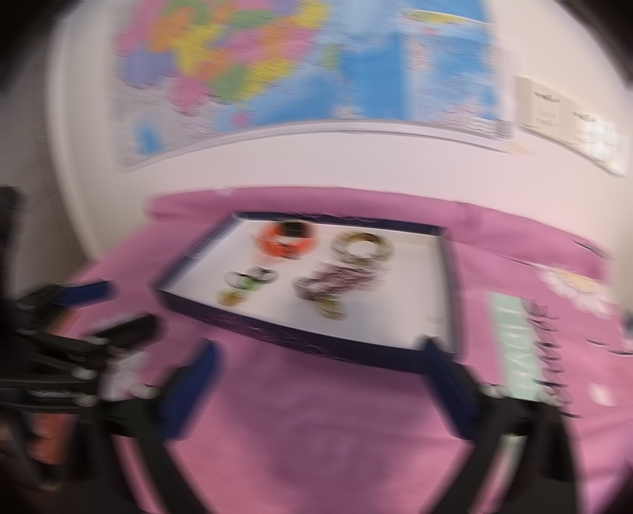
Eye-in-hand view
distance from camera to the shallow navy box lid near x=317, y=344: 174 mm
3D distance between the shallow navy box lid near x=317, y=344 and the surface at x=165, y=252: 316 mm
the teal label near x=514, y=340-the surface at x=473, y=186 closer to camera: The teal label near x=514, y=340
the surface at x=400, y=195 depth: 337 mm
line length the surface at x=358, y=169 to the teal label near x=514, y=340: 312 mm
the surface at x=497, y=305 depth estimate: 200 mm
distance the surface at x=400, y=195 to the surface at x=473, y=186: 118 mm
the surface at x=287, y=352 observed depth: 190 mm
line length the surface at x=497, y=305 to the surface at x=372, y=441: 184 mm
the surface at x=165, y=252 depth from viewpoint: 345 mm
